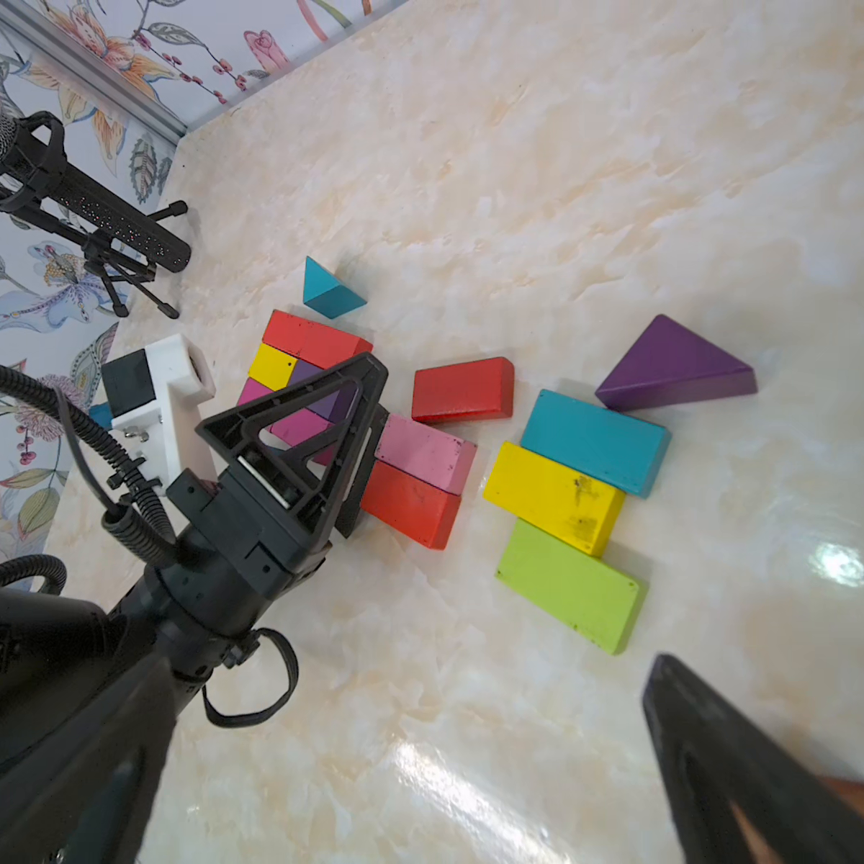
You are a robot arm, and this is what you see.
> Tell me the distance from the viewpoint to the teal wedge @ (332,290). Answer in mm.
353 millimeters
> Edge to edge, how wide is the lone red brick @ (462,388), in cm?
3.2 centimeters
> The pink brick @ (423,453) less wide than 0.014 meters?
nope
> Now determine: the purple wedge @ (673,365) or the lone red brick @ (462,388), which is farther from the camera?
the lone red brick
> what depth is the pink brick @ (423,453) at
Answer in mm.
279 millimeters
